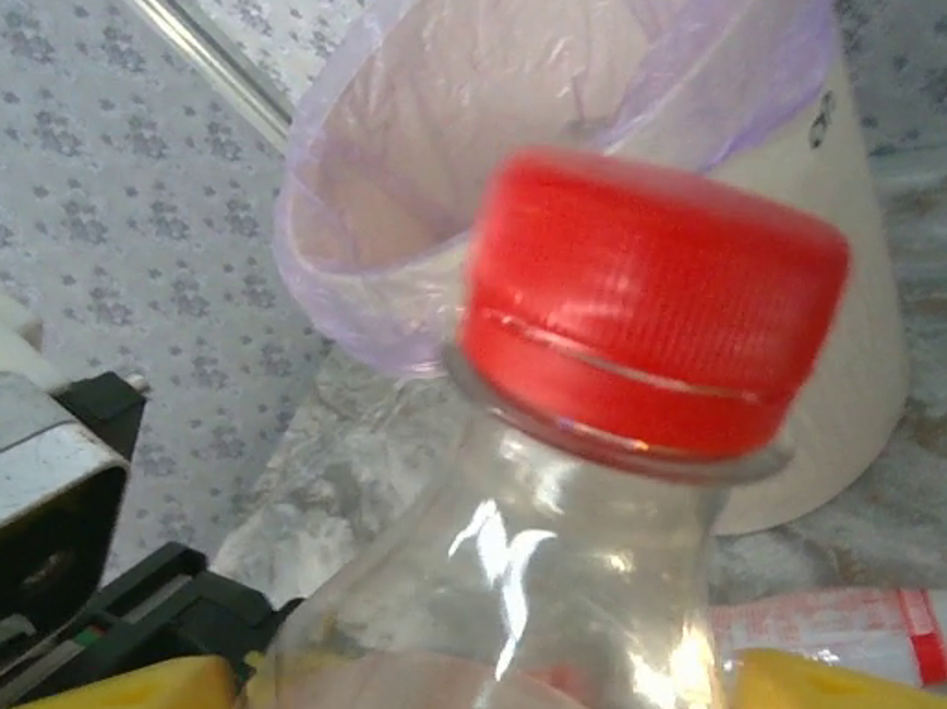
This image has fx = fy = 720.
1. A hand reaching in from which edge of the photo is more likely to knock the red cap at (x=652, y=305), left or right?
Right.
2. Moving straight at a fixed speed, which of the red-capped bottle at (x=497, y=687) or the long white bottle at (x=923, y=637) would take the camera fewer seconds to touch?
The red-capped bottle.
3. Is the red-capped bottle at (x=497, y=687)'s center x pixel coordinate greater than the long white bottle at (x=923, y=637)'s?
No.
4. If a divider were set up midway between the red cap at (x=652, y=305) and the long white bottle at (x=923, y=637), which compartment would the red cap at (x=652, y=305) end up in, from the camera's view: left or right?
Left.
5. Suppose a laser rangefinder on the camera measures both. Which reflection returns sooner, the long white bottle at (x=923, y=637) or the red-capped bottle at (x=497, y=687)?
The red-capped bottle.
